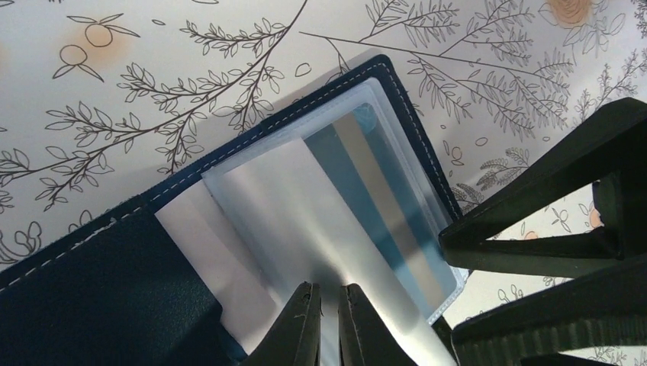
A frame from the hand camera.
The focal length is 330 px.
Input: I want the depth gap: how far behind the point at (391,282) is the point at (520,284)?
Output: about 5.4 centimetres
Input: Compare the depth of the open card holder at (77,306) and the point at (552,121); which is closer to the camera?
Output: the open card holder at (77,306)
Input: What distance separates the point at (450,152) from the camera?
Output: about 14.7 centimetres
Input: Which of the point at (346,158) and the point at (565,33) is at the greater distance from the camera?
Output: the point at (565,33)
Input: How far off is the point at (535,281) from whoever took this picture?
Output: about 17.2 centimetres
Input: distance from the open card holder at (77,306) to the point at (346,158)?
Output: about 8.9 centimetres
